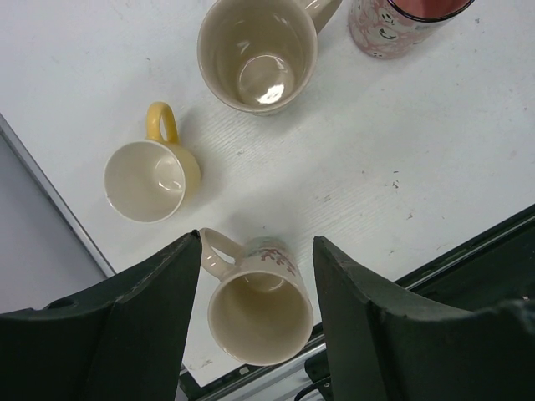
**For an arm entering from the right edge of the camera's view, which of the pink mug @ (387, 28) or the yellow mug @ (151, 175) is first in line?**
The pink mug

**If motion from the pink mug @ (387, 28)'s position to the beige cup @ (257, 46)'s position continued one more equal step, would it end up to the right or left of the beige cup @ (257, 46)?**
Left

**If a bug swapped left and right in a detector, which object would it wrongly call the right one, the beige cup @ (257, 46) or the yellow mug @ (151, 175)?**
The yellow mug

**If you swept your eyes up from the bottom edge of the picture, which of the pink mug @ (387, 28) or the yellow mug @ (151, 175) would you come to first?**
The yellow mug

